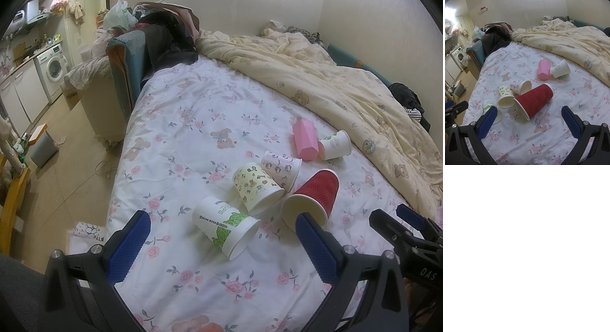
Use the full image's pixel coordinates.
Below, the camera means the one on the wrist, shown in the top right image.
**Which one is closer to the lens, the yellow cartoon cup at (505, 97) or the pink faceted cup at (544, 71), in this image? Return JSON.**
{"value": "yellow cartoon cup"}

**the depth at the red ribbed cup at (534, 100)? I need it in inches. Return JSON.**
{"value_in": 9.0}

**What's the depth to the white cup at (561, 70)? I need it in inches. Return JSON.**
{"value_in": 12.5}

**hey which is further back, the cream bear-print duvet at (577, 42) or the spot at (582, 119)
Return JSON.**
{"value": "cream bear-print duvet at (577, 42)"}

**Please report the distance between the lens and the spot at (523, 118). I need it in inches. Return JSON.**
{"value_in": 10.2}

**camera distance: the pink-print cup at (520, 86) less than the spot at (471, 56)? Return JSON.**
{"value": true}

